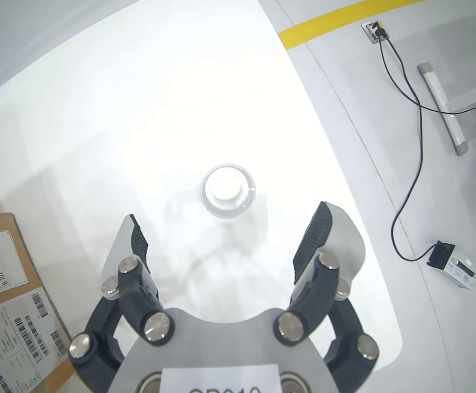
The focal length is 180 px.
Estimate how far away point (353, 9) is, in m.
0.832
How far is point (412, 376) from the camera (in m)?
0.732
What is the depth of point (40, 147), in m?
0.223
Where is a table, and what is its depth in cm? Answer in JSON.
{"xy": [149, 93], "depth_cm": 22.2}
